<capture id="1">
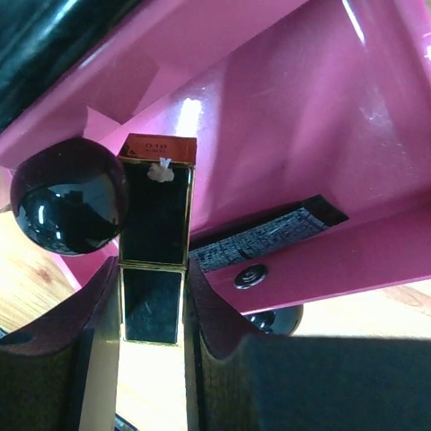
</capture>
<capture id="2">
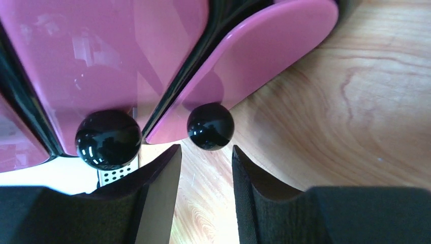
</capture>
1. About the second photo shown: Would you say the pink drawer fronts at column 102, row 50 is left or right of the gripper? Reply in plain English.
Left, I think.
